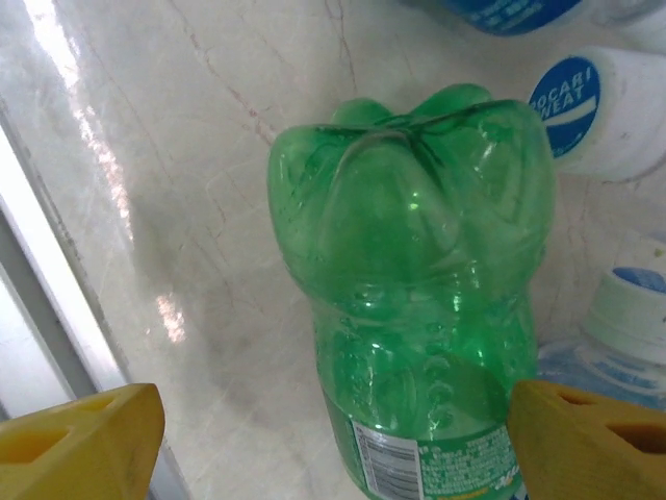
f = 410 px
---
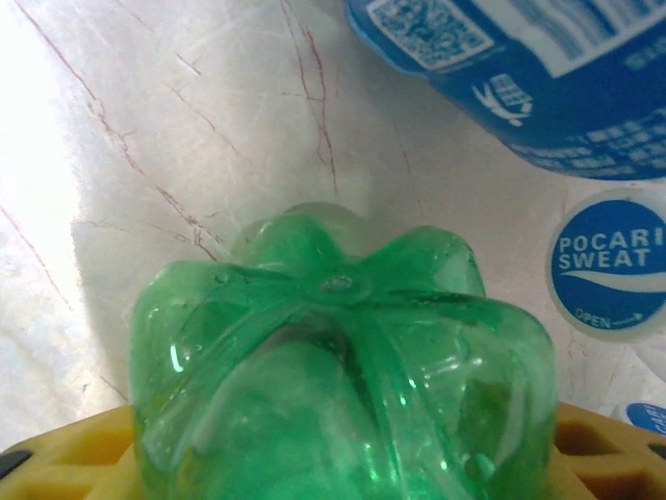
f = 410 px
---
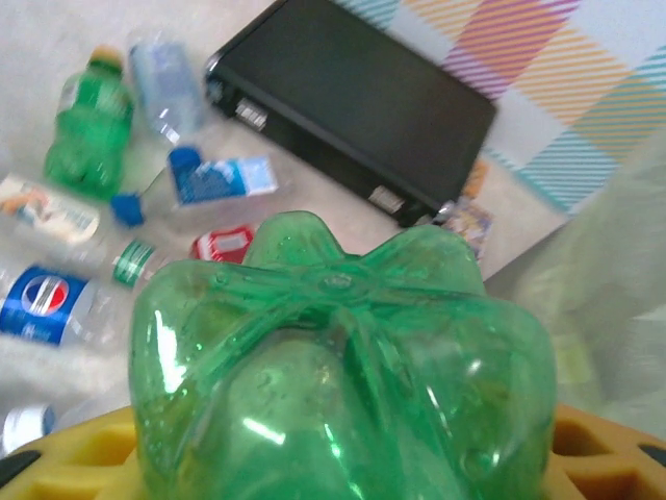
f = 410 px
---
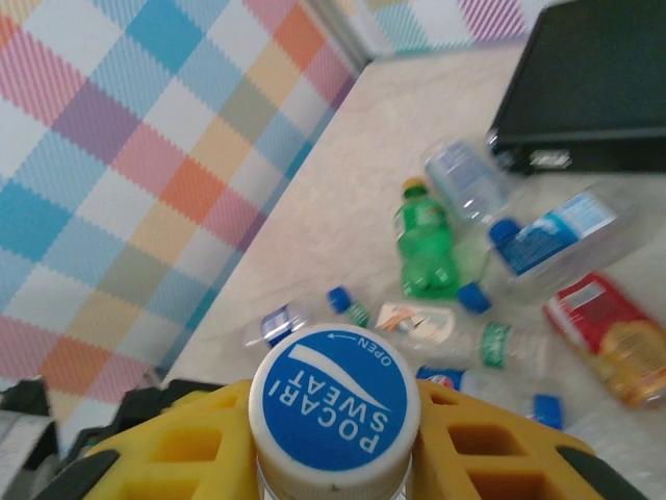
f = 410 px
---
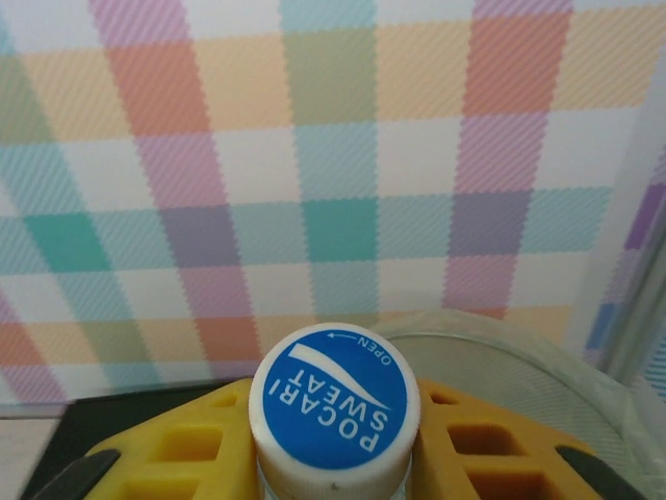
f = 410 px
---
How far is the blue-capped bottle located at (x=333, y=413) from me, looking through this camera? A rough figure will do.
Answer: ~3 inches
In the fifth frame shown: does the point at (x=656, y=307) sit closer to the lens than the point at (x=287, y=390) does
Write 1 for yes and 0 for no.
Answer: 0
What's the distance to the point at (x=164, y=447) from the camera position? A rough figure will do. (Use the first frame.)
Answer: ~6 inches
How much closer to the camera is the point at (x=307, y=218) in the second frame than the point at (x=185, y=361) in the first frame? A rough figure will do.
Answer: 2 inches
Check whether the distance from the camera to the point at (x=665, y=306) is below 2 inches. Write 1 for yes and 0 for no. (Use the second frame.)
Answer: 0
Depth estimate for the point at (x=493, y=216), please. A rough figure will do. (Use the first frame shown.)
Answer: ~3 inches
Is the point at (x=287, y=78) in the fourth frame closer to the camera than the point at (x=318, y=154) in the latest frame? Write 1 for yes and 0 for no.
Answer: 0
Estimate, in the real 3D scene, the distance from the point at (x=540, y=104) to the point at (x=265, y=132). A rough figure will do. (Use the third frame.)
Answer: ~13 inches
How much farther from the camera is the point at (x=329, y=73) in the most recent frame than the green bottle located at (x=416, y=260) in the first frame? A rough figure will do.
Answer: 13 inches
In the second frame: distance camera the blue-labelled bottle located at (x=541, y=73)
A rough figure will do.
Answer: ~2 inches
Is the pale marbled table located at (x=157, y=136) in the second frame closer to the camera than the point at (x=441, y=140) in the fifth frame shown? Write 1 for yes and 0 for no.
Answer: 1
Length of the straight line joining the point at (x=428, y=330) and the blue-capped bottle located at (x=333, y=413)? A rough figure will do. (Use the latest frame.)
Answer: ~12 inches
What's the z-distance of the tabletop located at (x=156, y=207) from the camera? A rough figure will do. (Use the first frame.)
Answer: ~5 inches
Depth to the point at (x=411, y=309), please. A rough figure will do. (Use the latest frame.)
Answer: ~22 inches
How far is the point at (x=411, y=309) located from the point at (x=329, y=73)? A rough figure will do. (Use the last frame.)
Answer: ~13 inches
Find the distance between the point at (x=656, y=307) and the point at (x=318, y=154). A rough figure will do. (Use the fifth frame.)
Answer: ~18 inches
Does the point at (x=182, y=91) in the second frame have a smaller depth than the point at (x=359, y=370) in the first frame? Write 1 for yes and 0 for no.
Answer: 1
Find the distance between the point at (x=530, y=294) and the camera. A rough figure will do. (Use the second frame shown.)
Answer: ~5 inches
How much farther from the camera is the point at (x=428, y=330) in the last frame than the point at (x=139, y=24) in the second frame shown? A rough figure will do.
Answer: 12 inches
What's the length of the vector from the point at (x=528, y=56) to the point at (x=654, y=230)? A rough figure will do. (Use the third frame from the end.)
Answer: ~15 inches
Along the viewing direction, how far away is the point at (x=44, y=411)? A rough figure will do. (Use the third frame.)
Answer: ~11 inches
